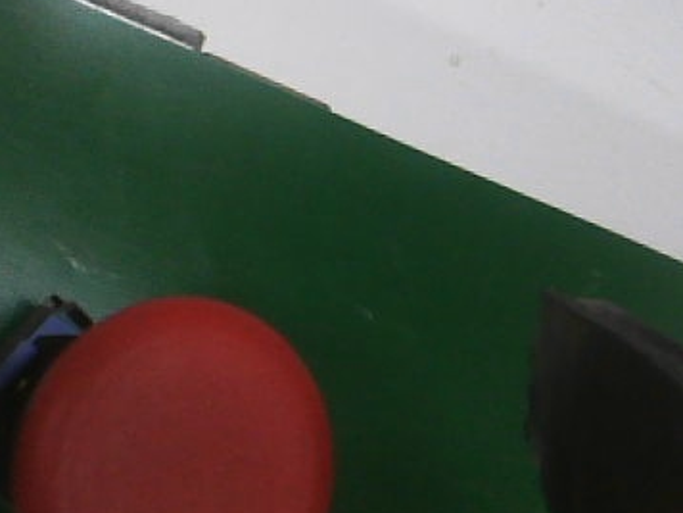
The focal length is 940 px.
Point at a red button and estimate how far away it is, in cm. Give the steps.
Location: (171, 458)
Endpoints: (12, 471), (330, 471)
Size in the image = 330 − 12 = 318 px
Actual size ≈ 3.9 cm
Depth = focal length × actual size ÷ size in the image = 940 × 3.9 ÷ 318 = 11.5 cm
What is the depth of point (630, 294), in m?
0.221
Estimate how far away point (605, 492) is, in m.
0.089
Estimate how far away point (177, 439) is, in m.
0.111
